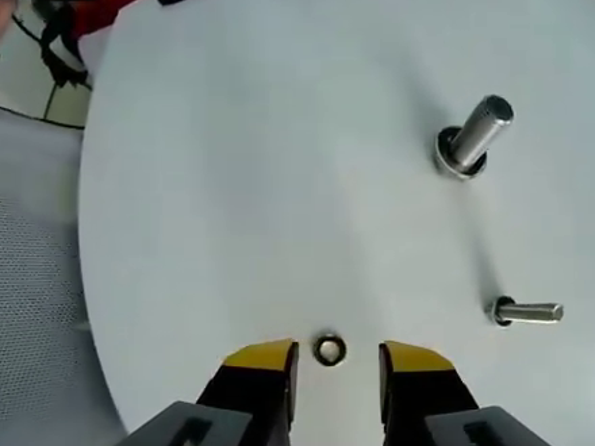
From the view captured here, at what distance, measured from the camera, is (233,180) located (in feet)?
0.61

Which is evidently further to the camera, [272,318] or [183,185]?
[183,185]

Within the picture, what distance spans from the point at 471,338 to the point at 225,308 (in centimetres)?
15.4

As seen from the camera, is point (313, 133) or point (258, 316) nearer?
point (258, 316)

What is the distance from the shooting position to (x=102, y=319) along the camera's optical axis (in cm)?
17.8

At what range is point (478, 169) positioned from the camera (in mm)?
151

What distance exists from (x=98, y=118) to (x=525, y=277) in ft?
1.30

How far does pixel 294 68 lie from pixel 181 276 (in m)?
0.18

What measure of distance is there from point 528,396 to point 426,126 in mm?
212

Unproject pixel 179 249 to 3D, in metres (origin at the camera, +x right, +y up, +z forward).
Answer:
(-0.080, -0.018, 0.182)

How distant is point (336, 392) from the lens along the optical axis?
5.80 inches

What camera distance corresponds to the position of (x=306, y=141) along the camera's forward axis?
187mm

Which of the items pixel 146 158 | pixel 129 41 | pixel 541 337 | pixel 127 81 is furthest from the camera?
pixel 129 41

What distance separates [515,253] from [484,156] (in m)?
0.07

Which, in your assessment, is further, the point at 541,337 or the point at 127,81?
the point at 127,81

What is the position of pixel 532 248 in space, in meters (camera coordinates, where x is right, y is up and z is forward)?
(0.160, -0.018, 0.149)

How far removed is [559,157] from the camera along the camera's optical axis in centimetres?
15.9

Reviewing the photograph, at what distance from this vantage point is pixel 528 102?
174 mm

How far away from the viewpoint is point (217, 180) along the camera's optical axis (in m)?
0.19

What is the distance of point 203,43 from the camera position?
23.0 cm

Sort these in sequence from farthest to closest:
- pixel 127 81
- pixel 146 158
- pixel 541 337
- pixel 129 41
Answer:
pixel 129 41 → pixel 127 81 → pixel 146 158 → pixel 541 337

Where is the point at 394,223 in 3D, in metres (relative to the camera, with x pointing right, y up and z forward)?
(0.058, 0.000, 0.167)

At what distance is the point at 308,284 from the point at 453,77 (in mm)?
197
